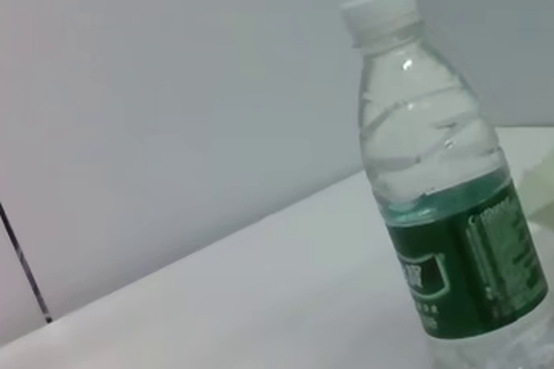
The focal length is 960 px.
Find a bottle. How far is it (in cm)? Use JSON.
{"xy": [435, 164], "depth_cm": 40.7}
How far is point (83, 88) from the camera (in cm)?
82.5
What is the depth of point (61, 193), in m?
0.818
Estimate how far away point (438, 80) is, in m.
0.415
